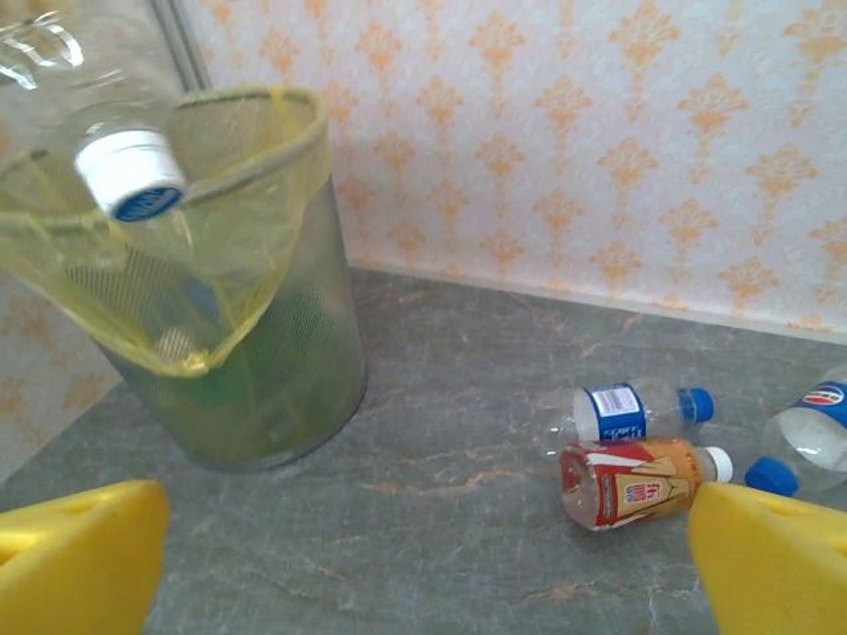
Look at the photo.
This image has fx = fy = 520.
<question>Looking at the picture, would you say the blue-capped bottle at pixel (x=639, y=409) is left or right of the white cap at pixel (x=130, y=172)?</question>
<answer>Right</answer>
<question>Hey, if I nudge the gripper 60 cm forward, are the fingertips going to end up short of the blue-capped bottle?</question>
<answer>No</answer>
<question>To get the white cap at pixel (x=130, y=172) over to the blue-capped bottle, would it have to move closer to the camera or farther from the camera?</question>
<answer>Farther</answer>
<question>If someone slid the white cap at pixel (x=130, y=172) over to the blue-capped bottle, would it travel up or down in the frame?</question>
<answer>Down</answer>
